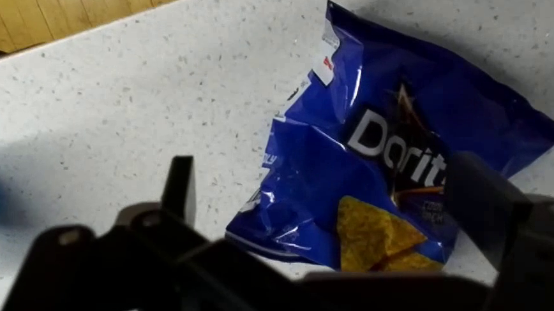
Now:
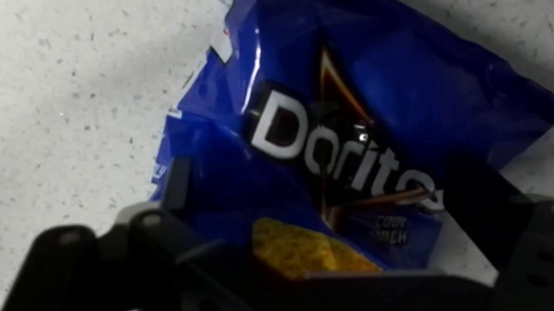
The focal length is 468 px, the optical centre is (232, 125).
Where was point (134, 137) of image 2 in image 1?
[240, 133]
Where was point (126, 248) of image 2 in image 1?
on the gripper
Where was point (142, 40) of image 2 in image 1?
[257, 62]
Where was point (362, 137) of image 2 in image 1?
[422, 144]
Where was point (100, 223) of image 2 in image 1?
[202, 197]
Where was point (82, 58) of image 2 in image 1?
[209, 72]
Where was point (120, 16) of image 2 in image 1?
[243, 44]
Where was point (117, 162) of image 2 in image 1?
[223, 151]
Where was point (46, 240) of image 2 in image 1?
on the gripper
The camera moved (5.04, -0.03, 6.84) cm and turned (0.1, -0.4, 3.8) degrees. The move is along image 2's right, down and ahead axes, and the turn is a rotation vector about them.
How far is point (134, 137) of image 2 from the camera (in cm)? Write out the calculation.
Same point in image 1: (240, 133)
Lens distortion: small
With the camera's turn undone = (240, 133) rotated by (-0.1, 0.4, -3.8) degrees = (244, 133)
Shift in x = 244 - 134 = 110 px
Pixels from centre = 244 - 232 = 12 px
Depth = (focal length * move right - pixels from centre * move ahead) / shift = (468 * 5.04 - 12 * 6.84) / 110 = (2358.72 - 82.08) / 110 = 2276.64 / 110 = 20.7 cm
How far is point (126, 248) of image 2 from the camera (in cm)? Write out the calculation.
Same point in image 1: it moves with the camera, so can't triangulate
Estimated depth: about 11.3 cm
